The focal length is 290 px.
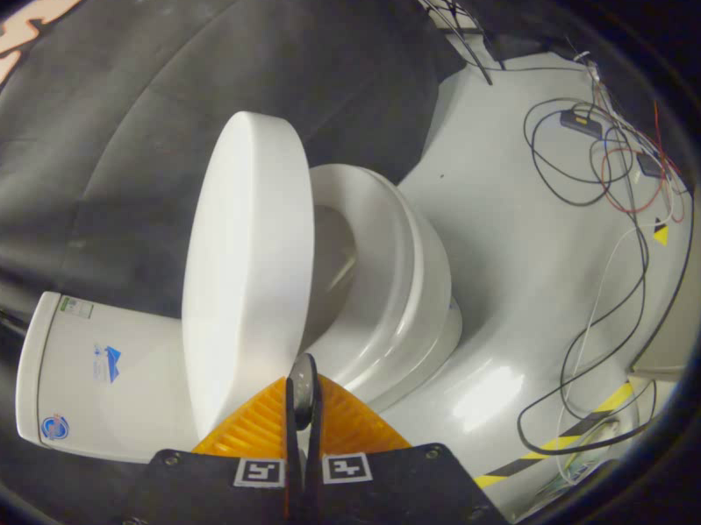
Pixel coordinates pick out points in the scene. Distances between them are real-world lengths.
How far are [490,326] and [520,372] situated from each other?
0.129m

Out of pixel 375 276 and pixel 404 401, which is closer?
pixel 375 276

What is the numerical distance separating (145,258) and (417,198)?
0.765m

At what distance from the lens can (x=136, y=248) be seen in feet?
1.954

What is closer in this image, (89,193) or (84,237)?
(89,193)

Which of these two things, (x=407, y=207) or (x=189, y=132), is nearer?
(x=407, y=207)

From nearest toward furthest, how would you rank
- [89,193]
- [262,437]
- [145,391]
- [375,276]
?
[262,437] < [375,276] < [145,391] < [89,193]

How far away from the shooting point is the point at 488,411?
1.442 feet

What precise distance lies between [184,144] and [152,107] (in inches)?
5.01

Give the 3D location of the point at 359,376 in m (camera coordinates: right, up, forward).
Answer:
(0.012, -0.127, 0.262)

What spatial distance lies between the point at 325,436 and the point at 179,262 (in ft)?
2.505

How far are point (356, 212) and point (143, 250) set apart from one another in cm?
62.4

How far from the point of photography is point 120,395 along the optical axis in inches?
11.40

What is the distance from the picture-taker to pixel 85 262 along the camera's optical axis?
0.531m

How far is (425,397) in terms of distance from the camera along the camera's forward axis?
53.0 cm

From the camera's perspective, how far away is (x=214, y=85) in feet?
1.411

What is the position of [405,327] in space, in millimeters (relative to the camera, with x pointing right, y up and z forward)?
(51, -65, 247)

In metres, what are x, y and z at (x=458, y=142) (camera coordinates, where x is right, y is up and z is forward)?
(0.325, 0.392, 0.724)

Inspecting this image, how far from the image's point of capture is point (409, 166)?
0.802 m

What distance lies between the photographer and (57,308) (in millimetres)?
307

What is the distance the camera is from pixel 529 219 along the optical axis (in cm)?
54.5

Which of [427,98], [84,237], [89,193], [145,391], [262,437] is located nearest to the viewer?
[262,437]

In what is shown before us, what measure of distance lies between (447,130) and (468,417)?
0.855m
